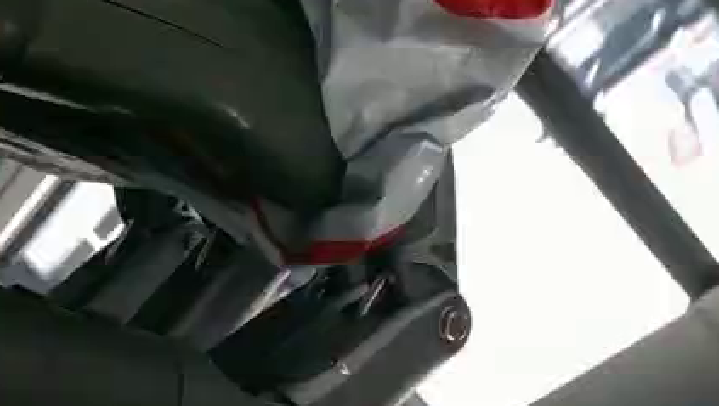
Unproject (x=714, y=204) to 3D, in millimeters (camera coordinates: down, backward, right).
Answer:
(6, -2275, 1131)

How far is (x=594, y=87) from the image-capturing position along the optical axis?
2340mm

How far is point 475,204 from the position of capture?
2460 millimetres

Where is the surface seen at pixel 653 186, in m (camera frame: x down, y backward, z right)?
(-0.054, -2.284, 0.934)

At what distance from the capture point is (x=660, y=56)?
2260 millimetres

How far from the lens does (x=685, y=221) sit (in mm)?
2288

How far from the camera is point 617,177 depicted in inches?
90.73

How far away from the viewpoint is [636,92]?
2301 millimetres

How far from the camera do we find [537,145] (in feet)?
7.72

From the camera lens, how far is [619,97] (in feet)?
7.61

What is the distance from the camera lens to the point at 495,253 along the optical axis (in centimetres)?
247.9
